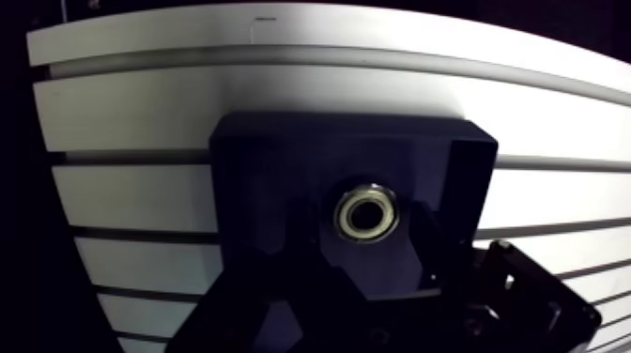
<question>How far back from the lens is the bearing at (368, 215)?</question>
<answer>About 178 millimetres.</answer>
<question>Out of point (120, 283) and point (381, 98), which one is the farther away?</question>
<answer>Point (120, 283).</answer>
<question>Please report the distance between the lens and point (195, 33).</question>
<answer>About 147 millimetres.</answer>
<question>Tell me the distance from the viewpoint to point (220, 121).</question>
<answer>About 153 millimetres.</answer>
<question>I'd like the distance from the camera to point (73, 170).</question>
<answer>About 175 millimetres.</answer>
